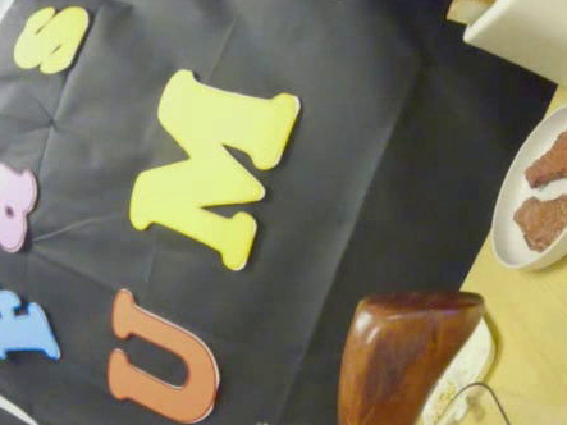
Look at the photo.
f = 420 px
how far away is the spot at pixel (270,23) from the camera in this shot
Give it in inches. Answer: 26.5 in
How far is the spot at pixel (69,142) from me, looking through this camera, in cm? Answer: 83.8 cm
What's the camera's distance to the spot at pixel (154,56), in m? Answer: 0.760 m
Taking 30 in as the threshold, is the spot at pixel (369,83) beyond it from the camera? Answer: Nope
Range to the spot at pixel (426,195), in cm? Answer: 63.5 cm
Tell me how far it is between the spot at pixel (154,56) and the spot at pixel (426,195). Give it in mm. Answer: 609 mm
